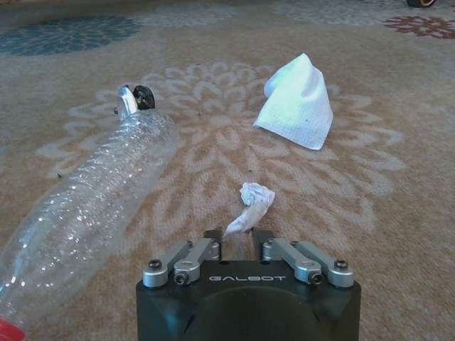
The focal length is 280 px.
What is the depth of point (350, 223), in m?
0.246
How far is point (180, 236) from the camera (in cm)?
24.1
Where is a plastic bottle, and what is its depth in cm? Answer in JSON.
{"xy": [86, 199], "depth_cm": 21.0}
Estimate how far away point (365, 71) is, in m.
0.500
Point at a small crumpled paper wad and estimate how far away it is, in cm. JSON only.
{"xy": [253, 202], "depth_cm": 25.8}
